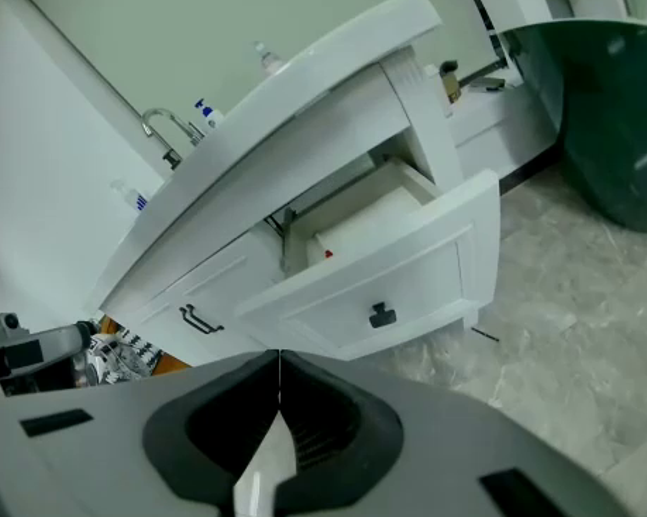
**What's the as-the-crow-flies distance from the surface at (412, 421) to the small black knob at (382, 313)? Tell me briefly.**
Somewhere around 194 mm.

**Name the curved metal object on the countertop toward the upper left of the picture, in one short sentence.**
It is a silver faucet.

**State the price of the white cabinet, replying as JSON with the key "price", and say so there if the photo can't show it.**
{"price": "can't tell from the photo"}

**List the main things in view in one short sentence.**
In view are a white cabinet with an open drawer, a faucet, some bottles, a dark green container, a grey floor and part of a gripper.

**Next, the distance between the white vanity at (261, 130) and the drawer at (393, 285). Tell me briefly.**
Just about 222 mm.

